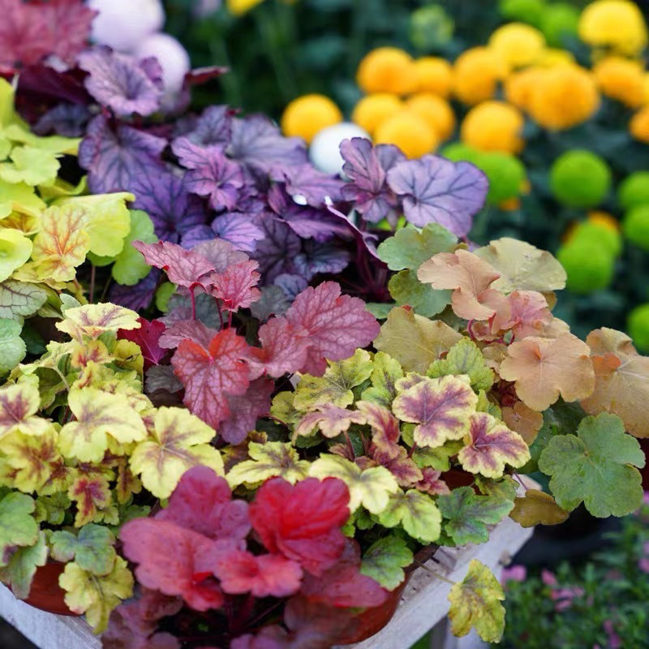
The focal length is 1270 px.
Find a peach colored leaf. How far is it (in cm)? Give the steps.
Location: (549, 370)
Edge pixels: (500, 369), (593, 371)
Apparent size = √((593 − 500)² + (371 − 369)²) = 93 px
Physical size ≈ 6.7 cm
Depth = focal length × physical size / apparent size = 1270 × 6.7 / 93 = 91.5 cm
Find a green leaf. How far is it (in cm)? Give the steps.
Location: (595, 467)
Edge pixels: (551, 439), (642, 498)
Apparent size = √((642 − 551)² + (498 − 439)²) = 108 px
Physical size ≈ 7.9 cm
Depth = focal length × physical size / apparent size = 1270 × 7.9 / 108 = 92.9 cm
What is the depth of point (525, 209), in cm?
181.3
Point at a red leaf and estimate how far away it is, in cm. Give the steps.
Location: (174, 560)
Edge pixels: (124, 524), (222, 597)
Apparent size = √((222 − 124)² + (597 − 524)²) = 122 px
Physical size ≈ 7.7 cm
Depth = focal length × physical size / apparent size = 1270 × 7.7 / 122 = 80.2 cm
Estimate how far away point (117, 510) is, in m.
0.880
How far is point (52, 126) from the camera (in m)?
1.239
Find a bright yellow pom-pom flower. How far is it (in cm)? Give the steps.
Location: (564, 97)
Edge pixels: (530, 113), (595, 83)
Apparent size = √((595 − 530)² + (113 − 83)²) = 72 px
Physical size ≈ 9.6 cm
Depth = focal length × physical size / apparent size = 1270 × 9.6 / 72 = 169.3 cm
